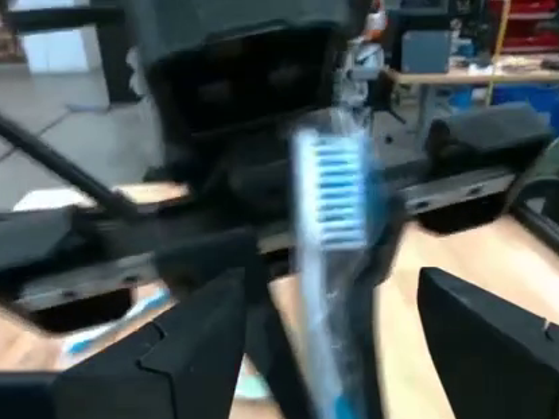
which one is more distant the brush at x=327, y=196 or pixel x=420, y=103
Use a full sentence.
When the brush at x=327, y=196 and pixel x=420, y=103 are compared by camera distance, the farther is pixel x=420, y=103.
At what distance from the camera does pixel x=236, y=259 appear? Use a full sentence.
The distance from the camera to pixel x=236, y=259 is 12.3 cm.
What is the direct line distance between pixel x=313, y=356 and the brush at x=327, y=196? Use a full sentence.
From pixel x=313, y=356 to the brush at x=327, y=196 it is 4.0 cm.
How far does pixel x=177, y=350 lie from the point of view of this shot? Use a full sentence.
By my estimate, pixel x=177, y=350 is 6.4 cm from the camera.
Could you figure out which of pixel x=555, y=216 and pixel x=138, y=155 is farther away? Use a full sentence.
In terms of distance to the camera, between pixel x=555, y=216 and pixel x=138, y=155 the larger belongs to pixel x=138, y=155.
